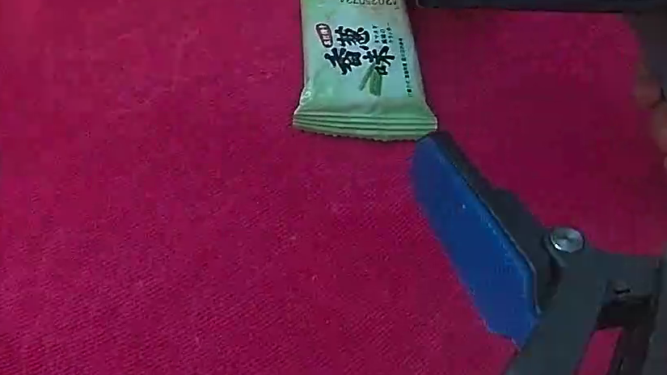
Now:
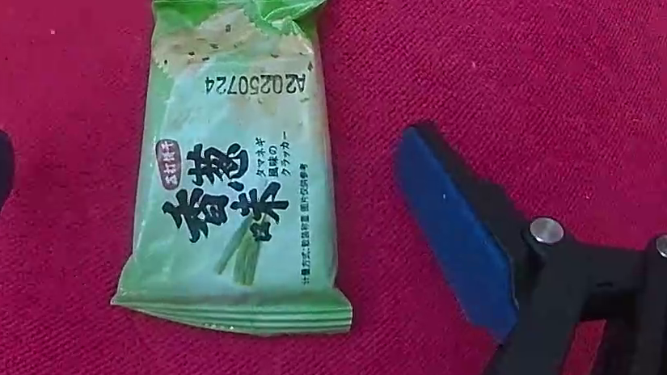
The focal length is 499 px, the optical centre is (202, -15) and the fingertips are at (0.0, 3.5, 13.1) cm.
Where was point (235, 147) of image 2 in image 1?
[361, 29]
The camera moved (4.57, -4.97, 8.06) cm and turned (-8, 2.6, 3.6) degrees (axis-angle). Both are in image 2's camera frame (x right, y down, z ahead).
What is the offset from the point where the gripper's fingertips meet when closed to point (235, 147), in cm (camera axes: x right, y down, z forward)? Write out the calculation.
Same point in image 1: (361, 29)
Lens distortion: small
Corrected for the turn = (361, 29) rotated by (8, -2.6, -3.6) degrees = (336, -50)
Shift in y = -50 - 147 = -197 px
Pixels from centre = -50 - (-15) = -35 px
Depth = (focal length * move down - pixels from centre * move ahead) / shift = (499 * (-4.97) - (-35) * 8.06) / (-197) = (-2480.03 - (-282.1)) / (-197) = -2197.93 / (-197) = 11.2 cm
Right of the camera: about 0.8 cm
Down from the camera: about 3.8 cm
Offset = (right, down, depth) - fingertips = (0.8, 3.8, 11.2) - (0.0, 3.5, 13.1) = (0.8, 0.3, -1.9) cm
Between the fingers? yes
